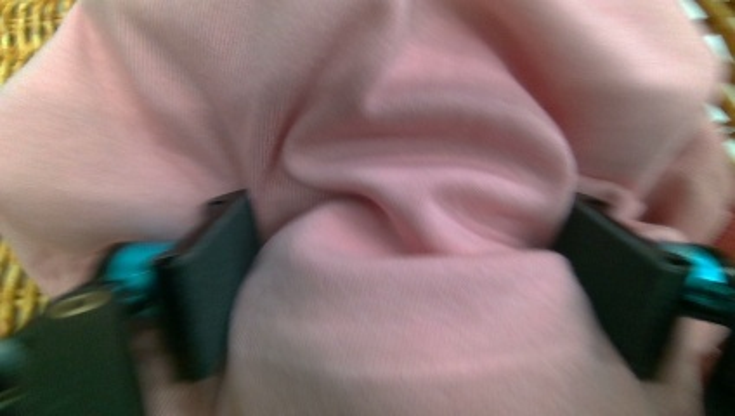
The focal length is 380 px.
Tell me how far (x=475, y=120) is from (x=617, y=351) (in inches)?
2.15

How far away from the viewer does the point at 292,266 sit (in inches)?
3.14

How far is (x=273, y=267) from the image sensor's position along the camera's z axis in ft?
0.270

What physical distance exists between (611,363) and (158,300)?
0.286 ft

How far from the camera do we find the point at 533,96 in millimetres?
84

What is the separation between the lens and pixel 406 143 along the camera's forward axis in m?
0.085

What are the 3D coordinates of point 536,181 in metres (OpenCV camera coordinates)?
(0.038, -0.006, 0.084)

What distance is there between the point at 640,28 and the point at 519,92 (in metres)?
0.029

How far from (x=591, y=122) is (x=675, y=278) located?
0.119 ft

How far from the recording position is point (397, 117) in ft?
0.270

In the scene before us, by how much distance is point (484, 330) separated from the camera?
0.234 ft

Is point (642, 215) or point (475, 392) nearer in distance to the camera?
point (475, 392)

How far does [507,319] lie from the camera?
0.238 ft

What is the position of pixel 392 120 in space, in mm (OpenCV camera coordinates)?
(6, -19, 83)

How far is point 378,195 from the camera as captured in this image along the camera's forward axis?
0.082m

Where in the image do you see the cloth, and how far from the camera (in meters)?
(416, 226), 0.080 meters

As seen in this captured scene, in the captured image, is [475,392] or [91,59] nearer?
[475,392]
